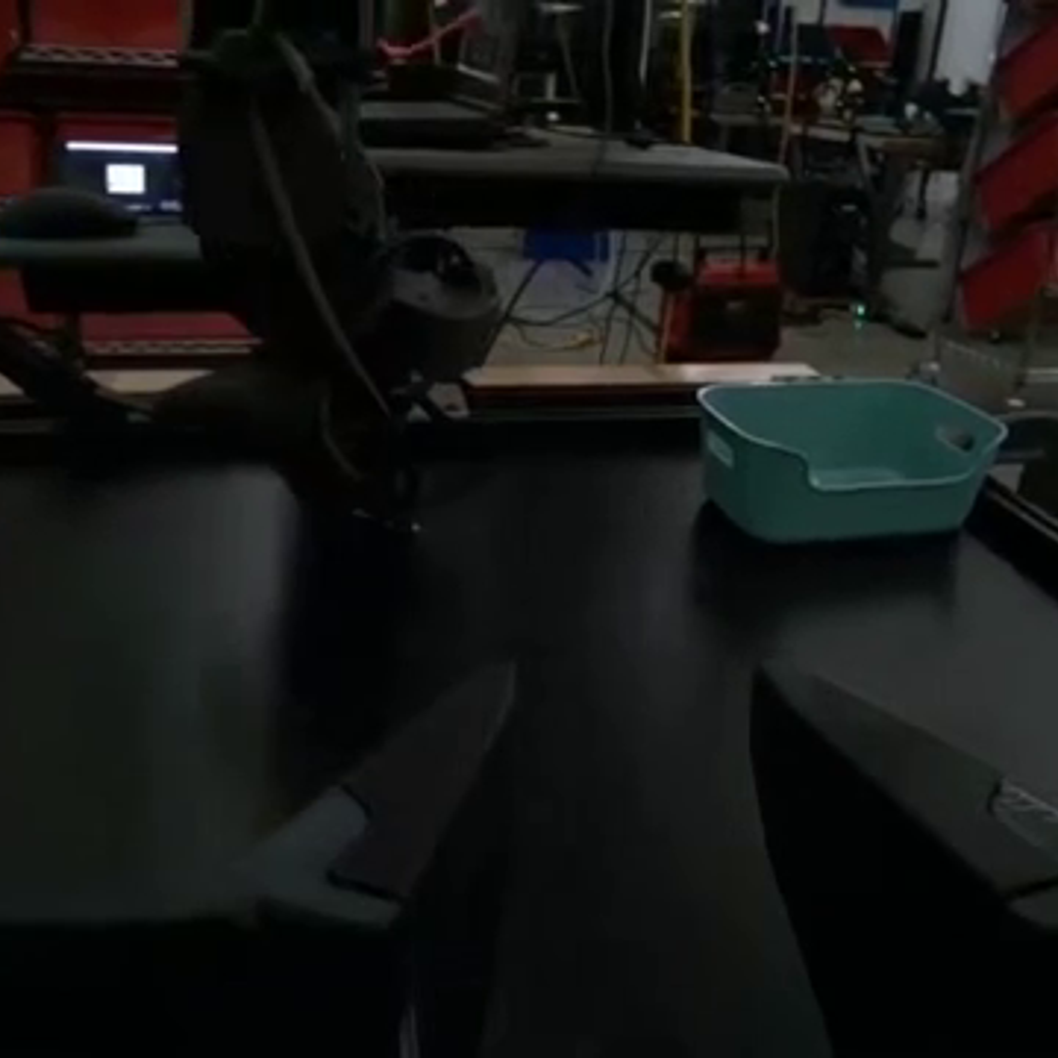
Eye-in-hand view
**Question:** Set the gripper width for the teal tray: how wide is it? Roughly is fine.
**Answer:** about 15 cm

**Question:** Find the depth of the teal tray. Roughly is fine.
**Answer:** about 59 cm

